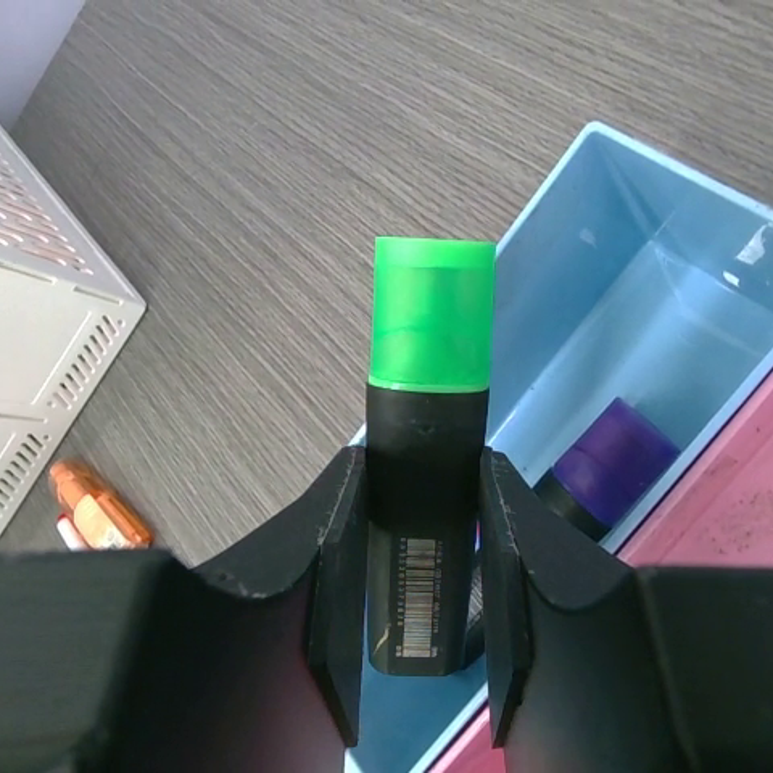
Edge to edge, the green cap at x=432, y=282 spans 1 inch.
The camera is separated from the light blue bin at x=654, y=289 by 9 inches.
